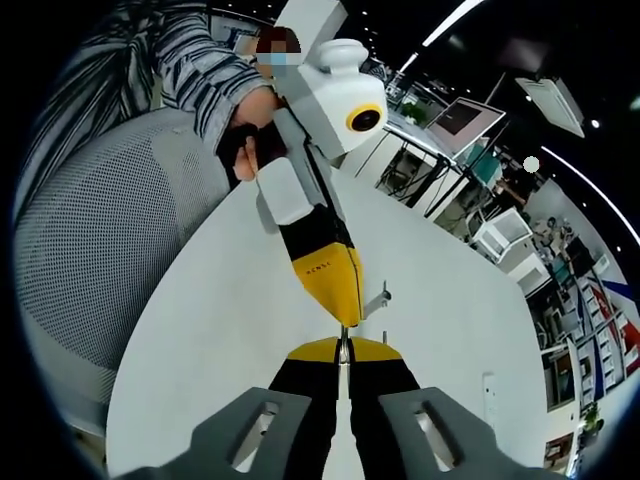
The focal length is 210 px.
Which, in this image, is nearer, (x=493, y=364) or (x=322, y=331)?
(x=322, y=331)

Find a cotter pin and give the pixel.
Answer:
[343, 348]

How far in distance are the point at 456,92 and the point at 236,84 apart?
525.3 cm

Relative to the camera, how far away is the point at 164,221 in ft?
0.71

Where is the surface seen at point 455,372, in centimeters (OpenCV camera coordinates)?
(21.5, 22.5, 27.5)

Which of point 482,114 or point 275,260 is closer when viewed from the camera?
point 275,260

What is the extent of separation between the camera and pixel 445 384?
0.828 ft

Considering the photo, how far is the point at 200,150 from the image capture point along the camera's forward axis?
0.801ft

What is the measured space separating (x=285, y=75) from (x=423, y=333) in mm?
376

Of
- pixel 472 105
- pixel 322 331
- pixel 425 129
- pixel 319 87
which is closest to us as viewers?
pixel 319 87

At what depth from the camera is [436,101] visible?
3.45m

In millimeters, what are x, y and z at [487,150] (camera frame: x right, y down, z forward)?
(1246, -761, 1241)

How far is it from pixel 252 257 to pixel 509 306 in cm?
79.9

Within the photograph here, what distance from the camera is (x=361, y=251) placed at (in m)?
0.36

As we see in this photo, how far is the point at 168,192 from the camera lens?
21.4 centimetres

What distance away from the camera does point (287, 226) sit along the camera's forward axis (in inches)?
4.16

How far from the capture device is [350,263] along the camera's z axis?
4.22 inches

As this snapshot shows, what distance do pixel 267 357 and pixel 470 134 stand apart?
70.5 centimetres
